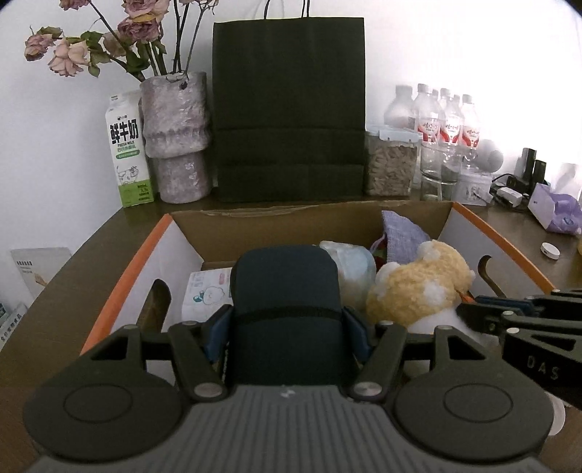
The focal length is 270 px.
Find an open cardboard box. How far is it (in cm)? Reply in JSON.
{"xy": [127, 277], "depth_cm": 17.2}
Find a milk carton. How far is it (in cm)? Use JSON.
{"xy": [127, 149], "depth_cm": 43.5}
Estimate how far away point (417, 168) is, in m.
0.47
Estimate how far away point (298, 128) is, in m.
0.42
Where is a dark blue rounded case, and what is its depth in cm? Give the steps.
Location: (286, 284)
Edges: (232, 316), (342, 314)
Apparent size = √((342 − 232)² + (316 − 314)²) = 110 px
Physical size ≈ 5.8 cm
Depth = focal length × physical size / apparent size = 270 × 5.8 / 110 = 14.2 cm
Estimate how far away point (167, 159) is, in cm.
43.9
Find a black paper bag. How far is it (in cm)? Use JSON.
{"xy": [289, 109], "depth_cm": 40.2}
